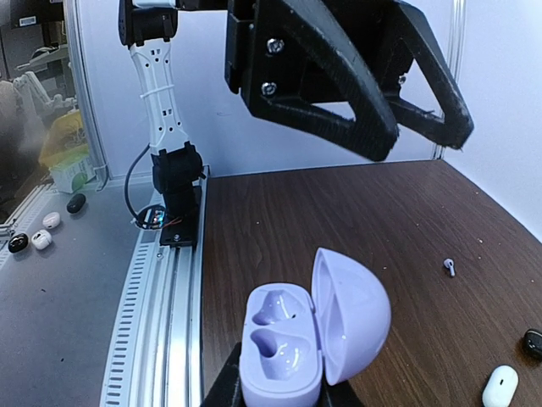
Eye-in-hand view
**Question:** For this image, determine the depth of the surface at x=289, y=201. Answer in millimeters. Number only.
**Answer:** 605

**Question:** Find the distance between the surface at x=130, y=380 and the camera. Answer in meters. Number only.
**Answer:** 0.272

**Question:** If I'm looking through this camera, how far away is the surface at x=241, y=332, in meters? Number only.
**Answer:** 0.344

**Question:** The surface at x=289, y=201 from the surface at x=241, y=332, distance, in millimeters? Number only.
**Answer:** 319

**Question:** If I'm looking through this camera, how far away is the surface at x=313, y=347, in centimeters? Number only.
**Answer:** 7.2

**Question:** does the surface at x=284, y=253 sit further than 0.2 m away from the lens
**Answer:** Yes.

